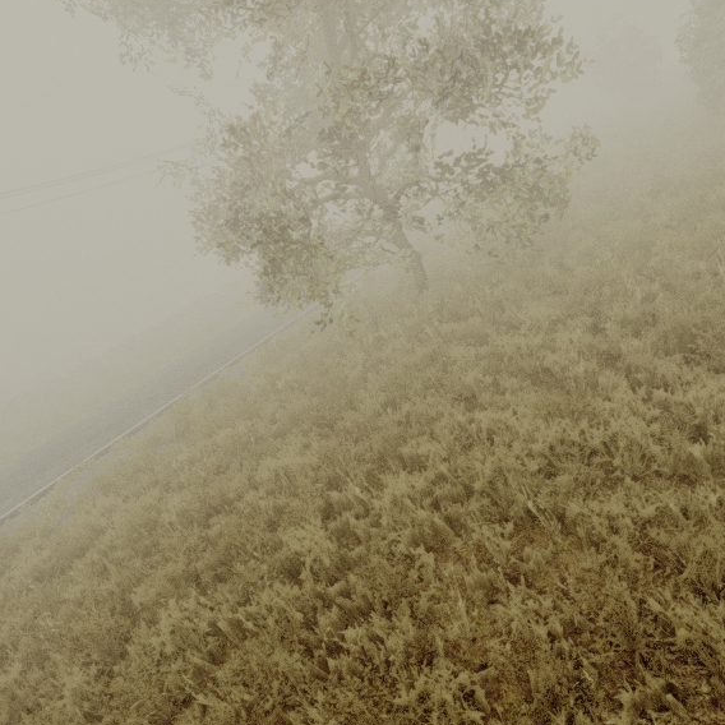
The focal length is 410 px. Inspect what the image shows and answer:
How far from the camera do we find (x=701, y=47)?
13.8 metres

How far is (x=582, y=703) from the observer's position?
252 cm

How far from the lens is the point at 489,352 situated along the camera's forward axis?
281 inches

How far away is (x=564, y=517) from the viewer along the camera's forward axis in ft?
13.0

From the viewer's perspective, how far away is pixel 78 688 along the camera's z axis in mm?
3998

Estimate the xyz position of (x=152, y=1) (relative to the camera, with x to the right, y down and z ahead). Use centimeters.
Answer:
(-486, -831, 946)

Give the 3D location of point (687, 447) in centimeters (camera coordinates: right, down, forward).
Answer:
(292, 77, 377)

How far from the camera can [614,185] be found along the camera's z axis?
43.6 ft

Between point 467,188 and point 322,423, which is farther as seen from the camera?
point 467,188

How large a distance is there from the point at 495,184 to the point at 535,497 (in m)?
6.35

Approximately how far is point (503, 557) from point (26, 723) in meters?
5.19

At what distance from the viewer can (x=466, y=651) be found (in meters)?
3.25

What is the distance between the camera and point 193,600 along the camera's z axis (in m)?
4.32

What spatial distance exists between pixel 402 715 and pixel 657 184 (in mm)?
12582

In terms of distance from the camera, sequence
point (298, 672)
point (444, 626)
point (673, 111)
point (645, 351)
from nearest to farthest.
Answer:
point (298, 672)
point (444, 626)
point (645, 351)
point (673, 111)

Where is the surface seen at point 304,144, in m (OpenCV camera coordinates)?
(-1.52, -5.63, 10.69)

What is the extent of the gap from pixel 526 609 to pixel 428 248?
48.9ft

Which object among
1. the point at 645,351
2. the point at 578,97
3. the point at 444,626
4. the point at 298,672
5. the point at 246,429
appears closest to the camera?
the point at 298,672

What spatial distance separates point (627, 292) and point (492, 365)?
245 centimetres

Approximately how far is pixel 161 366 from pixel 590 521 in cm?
2138

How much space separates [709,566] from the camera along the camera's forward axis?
9.13 feet

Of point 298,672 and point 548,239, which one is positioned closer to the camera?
point 298,672

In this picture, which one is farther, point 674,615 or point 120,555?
point 120,555
